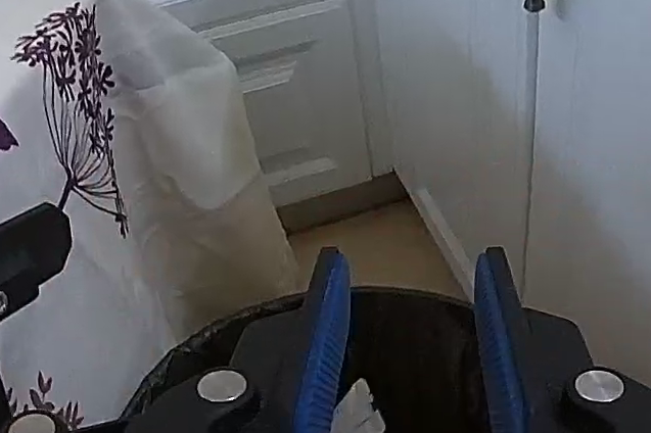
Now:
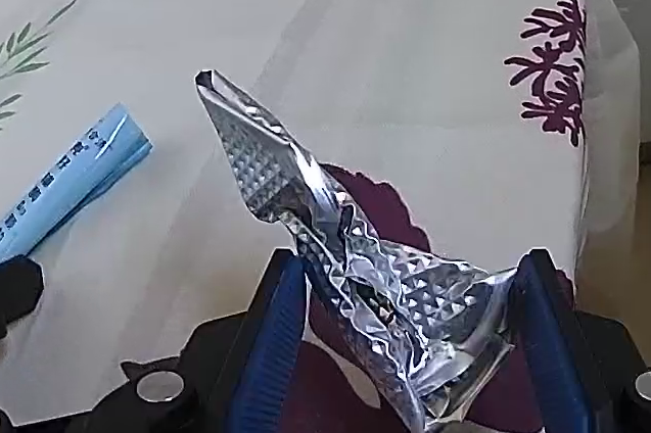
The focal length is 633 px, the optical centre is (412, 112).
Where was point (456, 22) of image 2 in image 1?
[11, 31]
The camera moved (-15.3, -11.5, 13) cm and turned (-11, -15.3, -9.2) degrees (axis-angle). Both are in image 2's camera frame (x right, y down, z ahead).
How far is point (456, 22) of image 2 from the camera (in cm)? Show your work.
Same point in image 1: (11, 31)
Lens distortion: too large to triangulate
Depth by eye ≈ 23.1 cm
